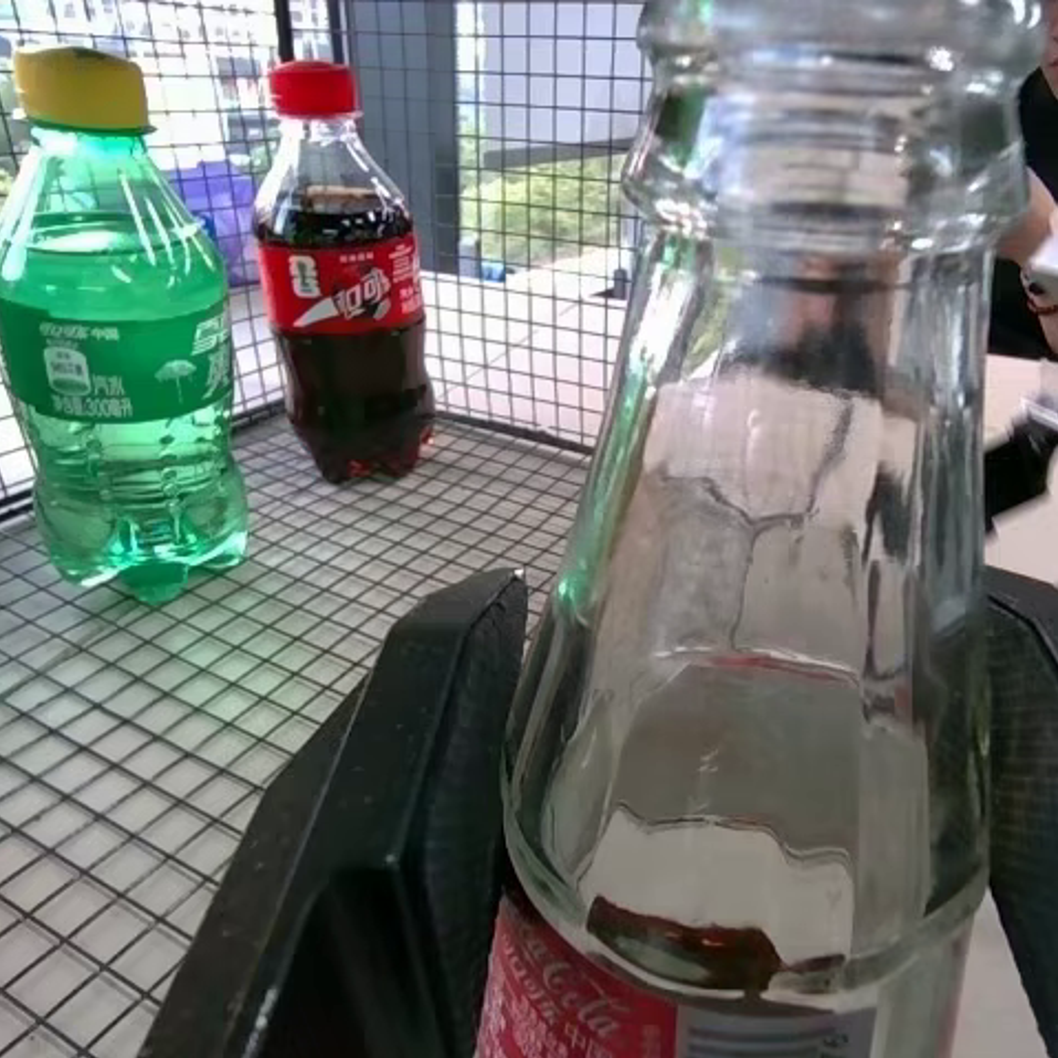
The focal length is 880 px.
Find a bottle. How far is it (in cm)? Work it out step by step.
Position in the image: (104, 277)
Edges: (53, 49), (175, 594)
Span in the image = √((175 - 53)² + (594 - 49)²) = 558 px
Physical span ≈ 16.0 cm
Distance = focal length × physical span / span in the image = 880 × 16.0 / 558 = 25.2 cm
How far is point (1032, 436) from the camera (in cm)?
23.9
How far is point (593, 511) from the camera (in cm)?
8.0
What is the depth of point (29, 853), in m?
0.200
